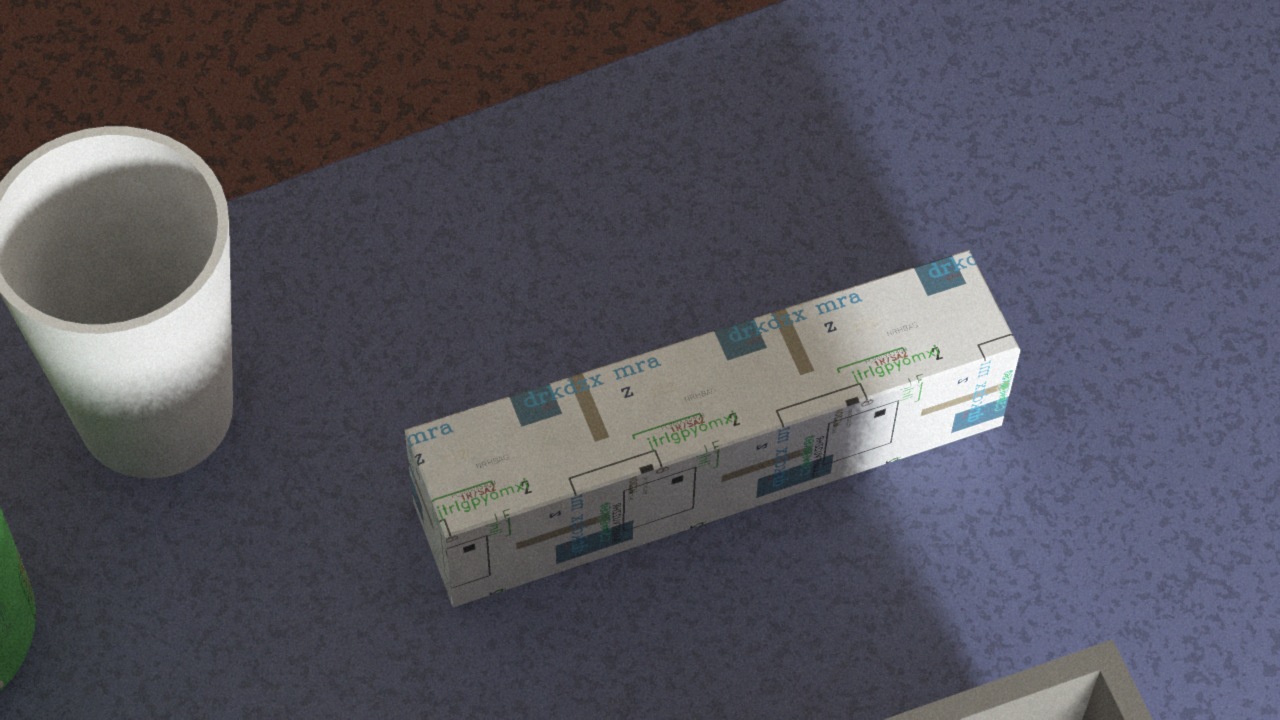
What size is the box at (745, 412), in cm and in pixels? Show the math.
True span ~ 18.4 cm
Opposite edges: (421, 521), (1007, 326)
Span in the image = sqrt((1007 - 421)**2 + (521 - 326)**2) = 618 px
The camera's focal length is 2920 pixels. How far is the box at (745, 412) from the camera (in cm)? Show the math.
Depth = focal length * true span / span in the image = 2920 * 18.4 / 618 = 86.9 cm
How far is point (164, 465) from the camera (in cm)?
88.9
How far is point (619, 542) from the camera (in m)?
0.879
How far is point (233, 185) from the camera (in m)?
1.728
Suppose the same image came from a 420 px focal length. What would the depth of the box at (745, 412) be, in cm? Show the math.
Depth = focal length * true span / span in the image = 420 * 18.4 / 618 = 12.5 cm
